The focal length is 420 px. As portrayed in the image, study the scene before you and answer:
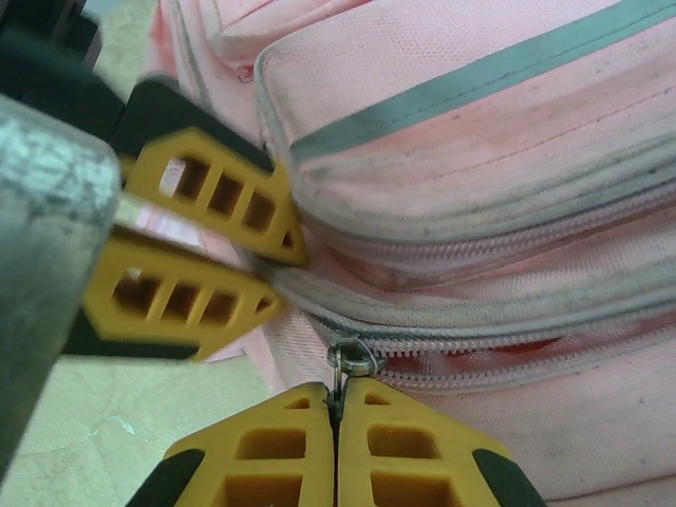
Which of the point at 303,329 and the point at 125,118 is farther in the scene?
the point at 303,329

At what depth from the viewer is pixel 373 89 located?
131 millimetres

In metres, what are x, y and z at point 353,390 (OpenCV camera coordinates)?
(0.004, 0.028, 0.084)

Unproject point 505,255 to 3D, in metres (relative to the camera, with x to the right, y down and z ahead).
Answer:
(0.040, 0.001, 0.097)

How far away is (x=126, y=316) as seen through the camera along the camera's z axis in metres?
0.093

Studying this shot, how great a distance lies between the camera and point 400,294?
10.5 cm

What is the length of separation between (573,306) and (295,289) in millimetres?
68

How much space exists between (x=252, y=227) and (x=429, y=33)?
0.085 metres

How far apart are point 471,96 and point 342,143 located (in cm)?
3.9

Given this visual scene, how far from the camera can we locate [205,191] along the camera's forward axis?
0.099 metres

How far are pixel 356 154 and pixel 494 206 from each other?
0.141 ft

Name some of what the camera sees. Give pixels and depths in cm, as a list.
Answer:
- zip track [507, 342]: 9.0 cm

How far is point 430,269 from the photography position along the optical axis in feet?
0.333

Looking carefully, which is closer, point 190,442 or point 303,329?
point 190,442

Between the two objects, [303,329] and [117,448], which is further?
[117,448]

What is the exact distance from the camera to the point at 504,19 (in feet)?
0.422

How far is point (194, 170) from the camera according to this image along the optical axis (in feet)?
0.326

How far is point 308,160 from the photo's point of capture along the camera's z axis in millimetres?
124
